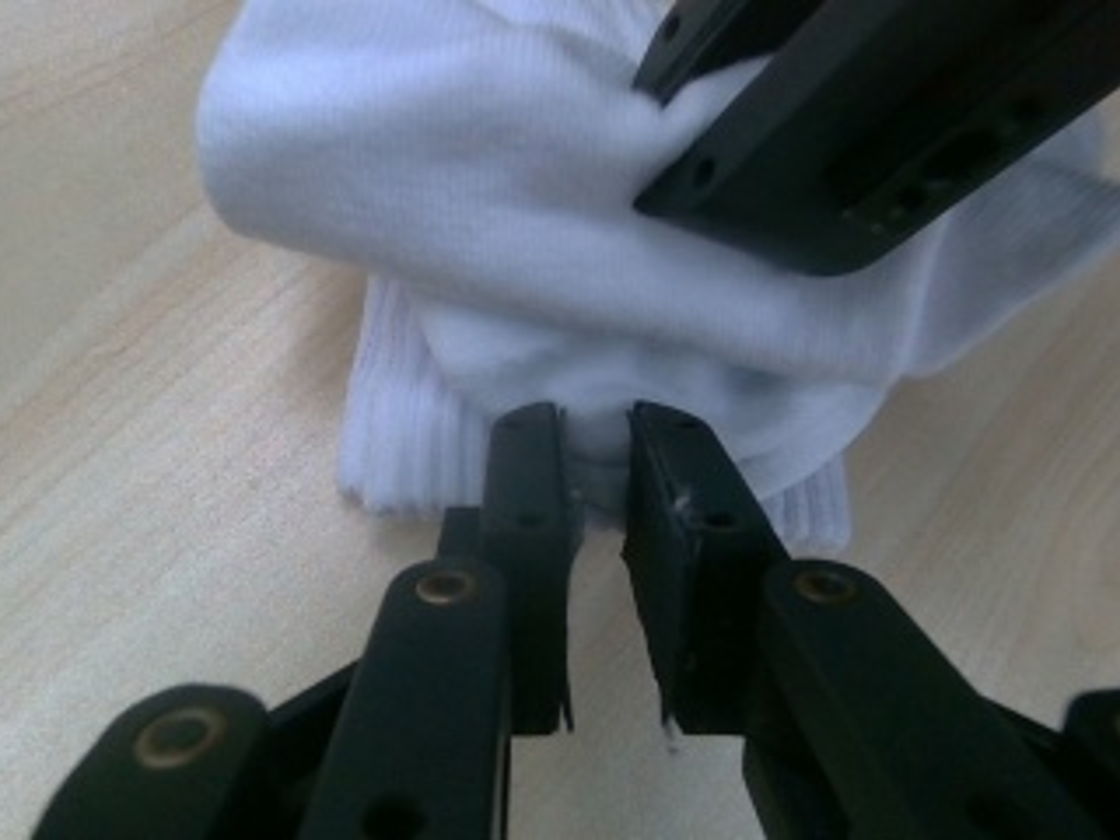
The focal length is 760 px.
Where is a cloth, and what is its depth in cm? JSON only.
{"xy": [435, 145], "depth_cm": 7.2}
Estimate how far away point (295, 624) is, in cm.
11.2
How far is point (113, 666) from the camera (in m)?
0.11
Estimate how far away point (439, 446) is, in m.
0.10
